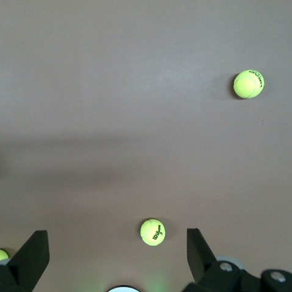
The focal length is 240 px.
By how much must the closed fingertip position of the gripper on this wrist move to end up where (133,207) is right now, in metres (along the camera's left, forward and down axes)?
(0.016, 0.503, 0.113)

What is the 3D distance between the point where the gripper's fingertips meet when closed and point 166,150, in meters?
0.484

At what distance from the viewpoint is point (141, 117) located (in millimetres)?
620

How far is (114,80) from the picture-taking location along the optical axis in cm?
59.9

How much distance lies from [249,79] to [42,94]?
51.0cm

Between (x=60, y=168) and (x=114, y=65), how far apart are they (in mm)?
313

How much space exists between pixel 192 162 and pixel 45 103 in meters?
0.422

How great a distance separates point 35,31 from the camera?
1.870 ft

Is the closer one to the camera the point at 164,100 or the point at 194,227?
the point at 164,100

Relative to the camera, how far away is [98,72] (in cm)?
59.4

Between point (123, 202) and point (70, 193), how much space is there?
0.493ft

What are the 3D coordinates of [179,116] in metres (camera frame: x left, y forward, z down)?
(-0.088, 0.623, -0.076)

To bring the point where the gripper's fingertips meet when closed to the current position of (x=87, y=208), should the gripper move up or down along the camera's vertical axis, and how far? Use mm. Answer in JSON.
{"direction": "down", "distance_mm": 117}

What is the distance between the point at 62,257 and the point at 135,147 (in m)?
0.401

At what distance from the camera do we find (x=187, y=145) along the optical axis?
25.12 inches

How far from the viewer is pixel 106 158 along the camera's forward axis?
0.638 m

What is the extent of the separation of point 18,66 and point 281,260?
36.18 inches

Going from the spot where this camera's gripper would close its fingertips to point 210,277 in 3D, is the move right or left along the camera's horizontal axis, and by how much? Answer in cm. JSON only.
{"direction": "right", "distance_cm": 4.7}

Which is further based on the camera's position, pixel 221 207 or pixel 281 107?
pixel 221 207

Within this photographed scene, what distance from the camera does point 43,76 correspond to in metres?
0.591

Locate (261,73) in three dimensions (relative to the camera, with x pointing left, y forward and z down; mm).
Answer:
(-291, 609, -184)

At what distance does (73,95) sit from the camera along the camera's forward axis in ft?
1.977

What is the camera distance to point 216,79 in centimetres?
60.8

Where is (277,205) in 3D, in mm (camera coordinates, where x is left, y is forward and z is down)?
(-371, 679, 167)
